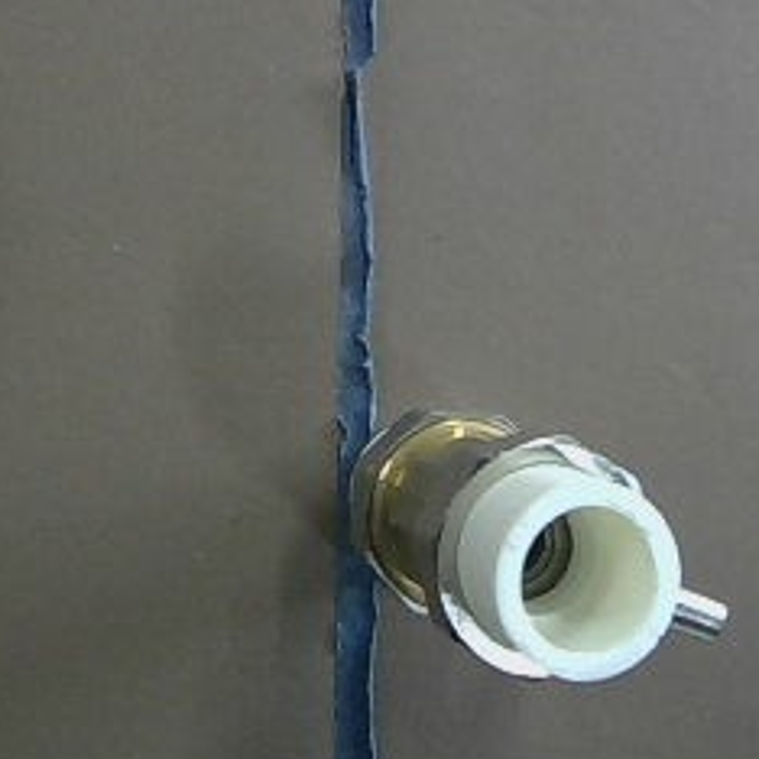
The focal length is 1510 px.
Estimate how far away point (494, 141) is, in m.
0.35
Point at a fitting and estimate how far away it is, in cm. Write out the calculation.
Location: (481, 504)
Edges: (468, 645), (601, 457)
Apparent size = √((601 - 468)² + (645 - 457)²) = 230 px
Physical size ≈ 3.9 cm
Depth = focal length · physical size / apparent size = 1510 · 3.9 / 230 = 25.6 cm
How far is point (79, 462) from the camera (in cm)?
31.9
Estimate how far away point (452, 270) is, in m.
0.34
